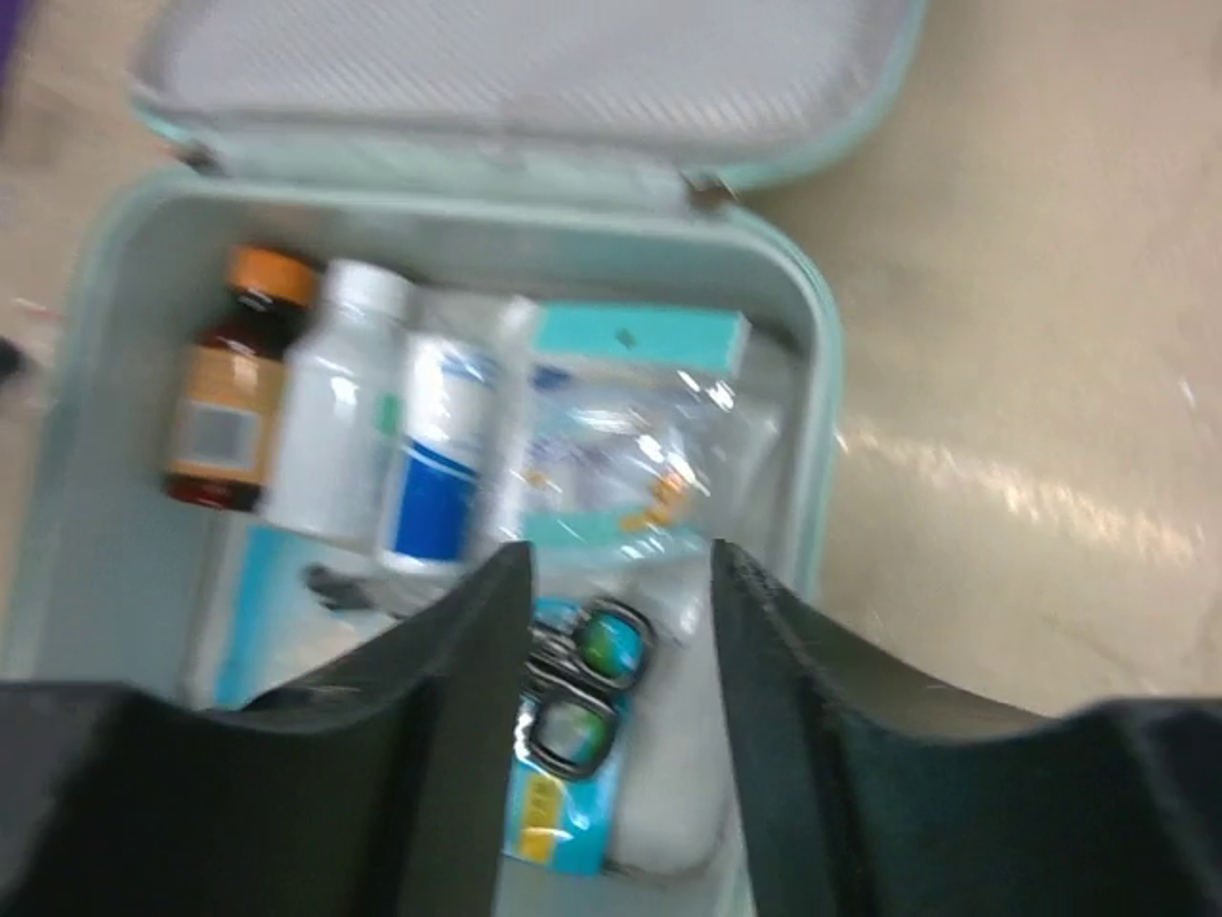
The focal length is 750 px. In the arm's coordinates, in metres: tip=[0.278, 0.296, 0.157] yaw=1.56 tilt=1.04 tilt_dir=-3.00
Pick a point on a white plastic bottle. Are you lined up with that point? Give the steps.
White plastic bottle: pixel (340, 400)
Spot straight below the gripper: (718, 569)
Error right in the image: about -0.126 m
Error up in the image: about 0.060 m
Image right, in the arm's axes = (cos(yaw), sin(yaw)) = (cos(1.56), sin(1.56)) = (0.011, 1.000)
Image up, in the arm's axes = (-sin(yaw), cos(yaw)) = (-1.000, 0.011)
Move = error right * image right + error up * image up = -0.126 * (0.011, 1.000) + 0.060 * (-1.000, 0.011) = (-0.061, -0.125) m
Target = tip + move = (0.278, 0.296) + (-0.061, -0.125) = (0.217, 0.171) m
Distance to move = sqrt((-0.061)^2 + (-0.125)^2) = 0.139 m
Lined up (within 0.02 m)? 0.139 >= 0.02, so no
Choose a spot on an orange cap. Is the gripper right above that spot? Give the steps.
Orange cap: pixel (264, 272)
Spot straight below the gripper: (718, 569)
Error right in the image: about -0.164 m
Error up in the image: about 0.113 m
Image right, in the arm's axes = (cos(yaw), sin(yaw)) = (cos(1.56), sin(1.56)) = (0.011, 1.000)
Image up, in the arm's axes = (-sin(yaw), cos(yaw)) = (-1.000, 0.011)
Move = error right * image right + error up * image up = -0.164 * (0.011, 1.000) + 0.113 * (-1.000, 0.011) = (-0.115, -0.163) m
Target = tip + move = (0.278, 0.296) + (-0.115, -0.163) = (0.163, 0.133) m
Distance to move = sqrt((-0.115)^2 + (-0.163)^2) = 0.199 m
Lined up (within 0.02 m)? 0.199 >= 0.02, so no
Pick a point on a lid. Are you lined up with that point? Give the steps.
Lid: pixel (745, 94)
Spot straight below the gripper: (718, 569)
Error right in the image: about 0.024 m
Error up in the image: about 0.126 m
Image right, in the arm's axes = (cos(yaw), sin(yaw)) = (cos(1.56), sin(1.56)) = (0.011, 1.000)
Image up, in the arm's axes = (-sin(yaw), cos(yaw)) = (-1.000, 0.011)
Move = error right * image right + error up * image up = 0.024 * (0.011, 1.000) + 0.126 * (-1.000, 0.011) = (-0.126, 0.025) m
Target = tip + move = (0.278, 0.296) + (-0.126, 0.025) = (0.152, 0.321) m
Distance to move = sqrt((-0.126)^2 + 0.025^2) = 0.128 m
Lined up (within 0.02 m)? 0.128 >= 0.02, so no
